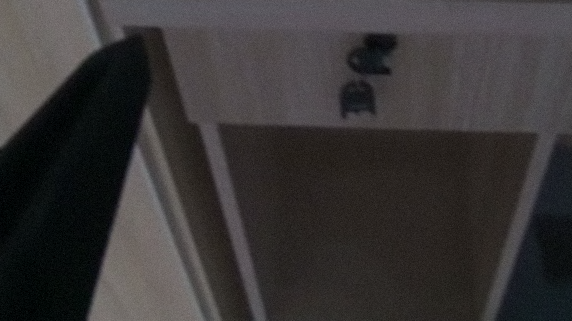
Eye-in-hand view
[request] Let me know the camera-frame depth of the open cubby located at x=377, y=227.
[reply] 993 mm
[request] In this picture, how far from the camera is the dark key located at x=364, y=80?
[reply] 499 mm
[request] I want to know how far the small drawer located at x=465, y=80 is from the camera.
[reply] 497 mm
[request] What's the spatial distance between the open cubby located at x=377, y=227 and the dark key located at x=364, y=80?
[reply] 520 mm
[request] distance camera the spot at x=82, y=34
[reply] 480 mm
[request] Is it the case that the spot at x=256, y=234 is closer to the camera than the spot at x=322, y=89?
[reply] no
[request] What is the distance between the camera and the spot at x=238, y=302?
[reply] 923 mm
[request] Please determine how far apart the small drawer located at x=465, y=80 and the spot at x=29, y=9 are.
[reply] 295 mm
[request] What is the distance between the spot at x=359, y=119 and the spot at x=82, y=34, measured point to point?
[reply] 205 mm
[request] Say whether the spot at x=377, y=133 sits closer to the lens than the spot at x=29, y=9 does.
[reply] no
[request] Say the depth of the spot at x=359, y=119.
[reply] 538 mm
